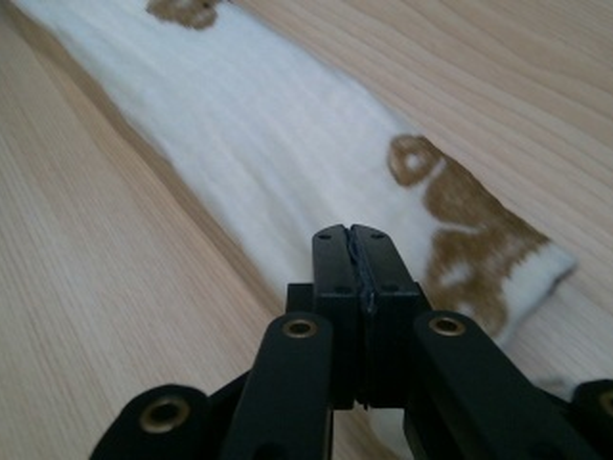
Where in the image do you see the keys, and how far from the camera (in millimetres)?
I can't tell, because I don't see any keys.

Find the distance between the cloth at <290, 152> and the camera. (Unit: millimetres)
I'd say 150 mm.

